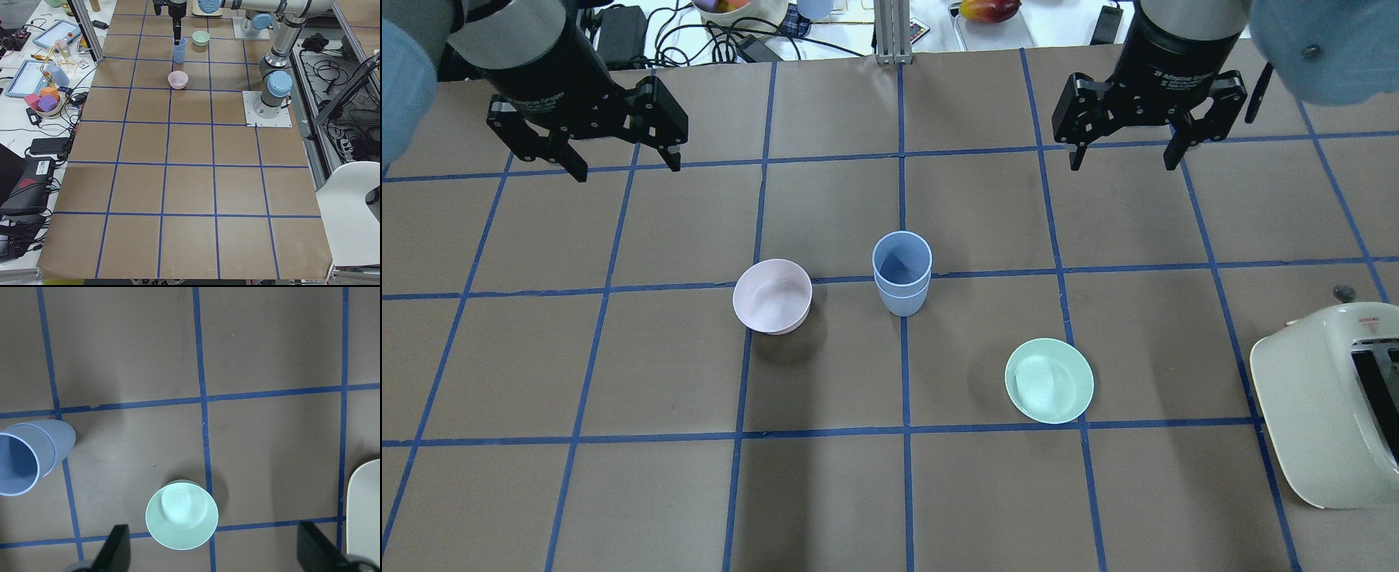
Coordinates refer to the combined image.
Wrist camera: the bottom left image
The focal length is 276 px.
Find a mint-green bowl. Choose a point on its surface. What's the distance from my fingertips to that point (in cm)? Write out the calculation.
Where the fingertips would meet: at (211, 528), depth ≈ 16.0 cm
Mint-green bowl: at (182, 515), depth ≈ 49.5 cm
Ahead = object depth - fingertip depth = 49.5 - 16.0 = 33.5 cm
Right of the fingertips ≈ -2.7 cm
Down from the fingertips ≈ 9.6 cm
Straight-line distance = √(ahead² + right² + down²) = √(33.5² + (-2.7)² + 9.6²) = 35.0 cm
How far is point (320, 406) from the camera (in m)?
0.464
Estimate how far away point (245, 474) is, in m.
0.484
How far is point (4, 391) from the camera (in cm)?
45.0
